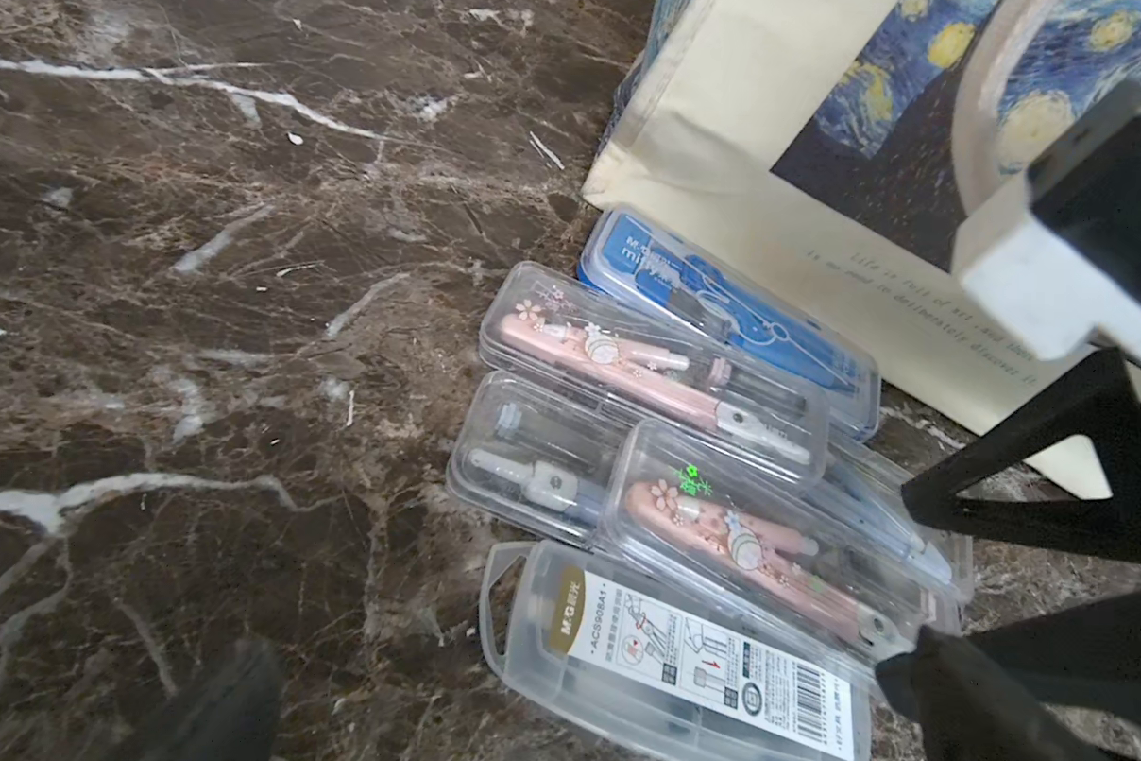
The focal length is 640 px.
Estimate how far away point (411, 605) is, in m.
0.20
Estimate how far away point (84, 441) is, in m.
0.18
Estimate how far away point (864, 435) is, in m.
0.30
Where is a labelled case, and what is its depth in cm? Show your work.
Pixel: (646, 666)
Endpoints: (481, 598), (869, 756)
Span in pixels = √((869 − 481)² + (756 − 598)²) = 419 px
Real span ≈ 13.7 cm
Distance from the camera = focal length × real span / span in pixels = 640 × 13.7 / 419 = 20.9 cm
